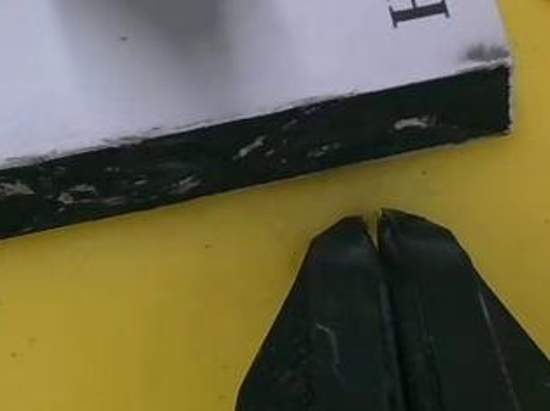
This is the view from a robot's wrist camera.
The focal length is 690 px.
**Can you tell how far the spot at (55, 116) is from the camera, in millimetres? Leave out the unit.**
94

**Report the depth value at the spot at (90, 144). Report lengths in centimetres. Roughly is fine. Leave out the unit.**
9

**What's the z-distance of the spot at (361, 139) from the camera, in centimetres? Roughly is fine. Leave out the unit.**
10

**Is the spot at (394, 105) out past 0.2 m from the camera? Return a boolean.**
false

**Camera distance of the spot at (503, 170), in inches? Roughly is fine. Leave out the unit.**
4

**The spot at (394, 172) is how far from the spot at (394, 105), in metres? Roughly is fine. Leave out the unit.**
0.01

